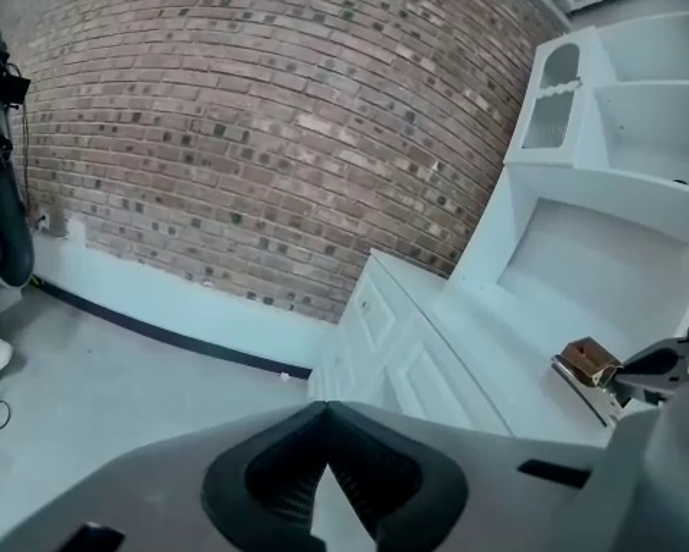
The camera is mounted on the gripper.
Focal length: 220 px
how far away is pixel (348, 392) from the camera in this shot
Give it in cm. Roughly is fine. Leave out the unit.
55
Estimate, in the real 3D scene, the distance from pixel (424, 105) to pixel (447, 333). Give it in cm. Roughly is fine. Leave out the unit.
82
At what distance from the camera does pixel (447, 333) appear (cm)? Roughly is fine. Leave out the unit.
32
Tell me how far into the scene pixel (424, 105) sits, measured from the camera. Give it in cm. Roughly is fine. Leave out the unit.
69
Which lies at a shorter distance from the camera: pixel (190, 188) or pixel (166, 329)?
pixel (190, 188)
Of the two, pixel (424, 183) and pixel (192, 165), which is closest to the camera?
pixel (192, 165)
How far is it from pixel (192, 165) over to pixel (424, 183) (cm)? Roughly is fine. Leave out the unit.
86
